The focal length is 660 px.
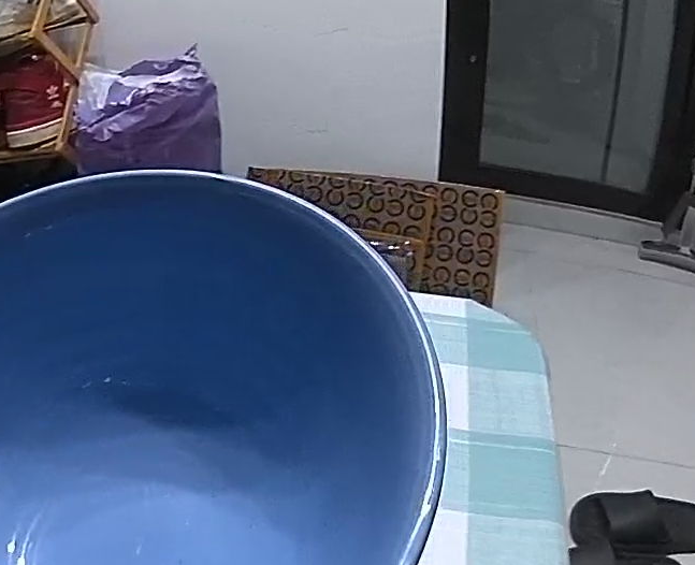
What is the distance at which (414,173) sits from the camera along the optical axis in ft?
4.190

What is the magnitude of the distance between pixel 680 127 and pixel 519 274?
0.714 metres

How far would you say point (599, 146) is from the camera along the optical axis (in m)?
1.842

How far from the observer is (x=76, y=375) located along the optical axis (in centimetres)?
19.2

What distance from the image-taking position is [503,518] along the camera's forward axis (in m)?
0.360

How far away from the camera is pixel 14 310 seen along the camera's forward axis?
0.595 ft

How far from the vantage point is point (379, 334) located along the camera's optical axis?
145 mm

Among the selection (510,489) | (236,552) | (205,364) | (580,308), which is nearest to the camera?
(236,552)

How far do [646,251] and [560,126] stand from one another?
1.429 ft

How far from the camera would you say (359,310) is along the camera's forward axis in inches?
5.98

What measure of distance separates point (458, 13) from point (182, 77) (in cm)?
98.1

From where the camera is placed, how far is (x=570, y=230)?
1930 millimetres

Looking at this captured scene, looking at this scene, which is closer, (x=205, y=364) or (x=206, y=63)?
(x=205, y=364)

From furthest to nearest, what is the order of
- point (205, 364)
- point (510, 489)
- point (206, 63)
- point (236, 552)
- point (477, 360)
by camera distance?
point (206, 63) → point (477, 360) → point (510, 489) → point (205, 364) → point (236, 552)

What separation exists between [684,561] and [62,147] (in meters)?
1.231

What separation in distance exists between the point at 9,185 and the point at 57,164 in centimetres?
11.7

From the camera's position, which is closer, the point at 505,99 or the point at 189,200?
the point at 189,200

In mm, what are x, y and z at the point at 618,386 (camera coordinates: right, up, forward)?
(558, -184, 1266)

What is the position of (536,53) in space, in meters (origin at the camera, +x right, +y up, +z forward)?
(0.538, 0.670, 1.747)

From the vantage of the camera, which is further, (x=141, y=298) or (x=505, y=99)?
(x=505, y=99)

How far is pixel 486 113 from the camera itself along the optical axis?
1.857 m

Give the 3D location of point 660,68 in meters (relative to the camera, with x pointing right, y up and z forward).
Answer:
(0.902, 0.666, 1.696)

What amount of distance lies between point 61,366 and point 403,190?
109.4cm
